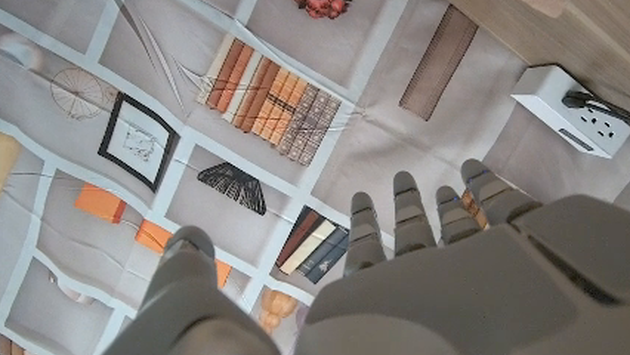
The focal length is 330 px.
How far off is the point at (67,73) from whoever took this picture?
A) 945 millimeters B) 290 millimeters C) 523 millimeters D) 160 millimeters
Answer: C)
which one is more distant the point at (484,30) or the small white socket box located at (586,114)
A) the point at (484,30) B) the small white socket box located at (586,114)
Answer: A)
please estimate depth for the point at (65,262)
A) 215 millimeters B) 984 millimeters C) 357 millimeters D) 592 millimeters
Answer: D)
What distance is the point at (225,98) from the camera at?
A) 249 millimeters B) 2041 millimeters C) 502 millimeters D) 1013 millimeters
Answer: C)
